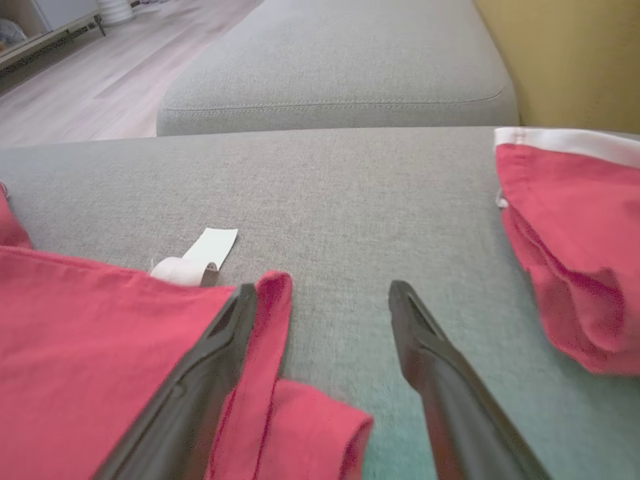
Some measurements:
Between point (x=249, y=99) and point (x=383, y=395), the object deeper in the scene is point (x=249, y=99).
distance from point (x=232, y=144) to point (x=277, y=89) is roughly 0.203 m
The Euclidean distance from point (x=138, y=326) to point (x=97, y=164) measures 0.233 m.
Relative to point (x=232, y=144), point (x=277, y=89) is further back by 0.160 m.
distance from point (x=12, y=115) to point (x=249, y=99) is roughly 1.787 m
For point (x=138, y=326) versus point (x=12, y=115), closer to the camera is point (x=138, y=326).
Along the camera's viewing axis, point (x=97, y=164) is 0.314 m out.
